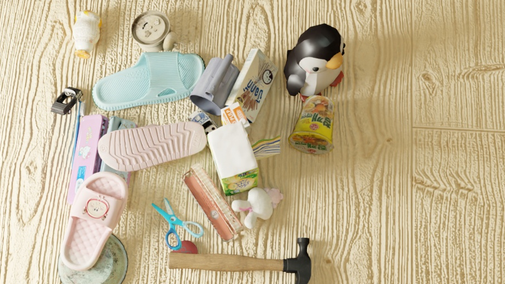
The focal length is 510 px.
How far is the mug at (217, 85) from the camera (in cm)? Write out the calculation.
Opposite edges: (231, 54), (202, 110)
Actual span parallel to the image plane ≈ 14.1 cm
Span in pixels = √((231 − 202)² + (110 − 54)²) = 63 px
Distance from the camera = focal length × actual span / span in pixels = 510 × 14.1 / 63 = 114.1 cm
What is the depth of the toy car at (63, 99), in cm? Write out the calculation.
Opposite edges: (77, 88), (56, 113)
Actual span parallel to the image plane ≈ 7.5 cm
Span in pixels = √((77 − 56)² + (113 − 88)²) = 33 px
Distance from the camera = focal length × actual span / span in pixels = 510 × 7.5 / 33 = 115.9 cm
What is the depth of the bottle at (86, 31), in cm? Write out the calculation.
Opposite edges: (88, 10), (83, 58)
Actual span parallel to the image plane ≈ 11.5 cm
Span in pixels = √((88 − 83)² + (58 − 10)²) = 48 px
Distance from the camera = focal length × actual span / span in pixels = 510 × 11.5 / 48 = 122.2 cm
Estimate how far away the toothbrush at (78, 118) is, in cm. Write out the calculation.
Opposite edges: (82, 100), (72, 165)
Actual span parallel to the image plane ≈ 15.2 cm
Span in pixels = √((82 − 72)² + (165 − 100)²) = 66 px
Distance from the camera = focal length × actual span / span in pixels = 510 × 15.2 / 66 = 117.5 cm
